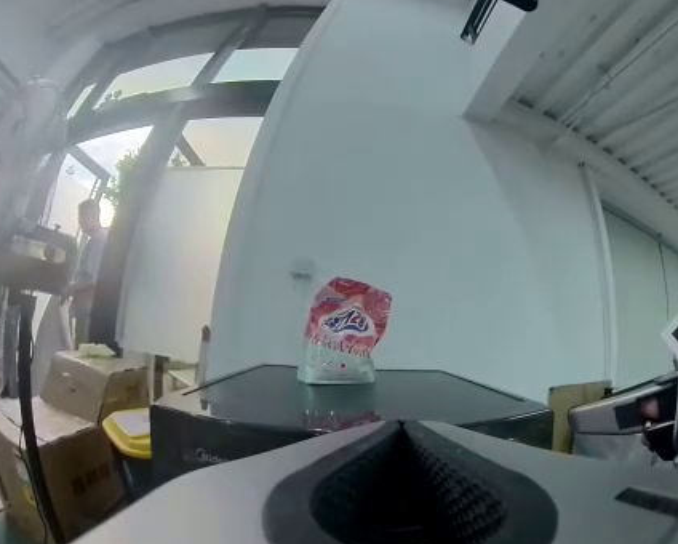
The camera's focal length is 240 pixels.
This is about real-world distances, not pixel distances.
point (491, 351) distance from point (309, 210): 114.3 centimeters.
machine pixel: (304, 388)
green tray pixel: Green tray not visible.
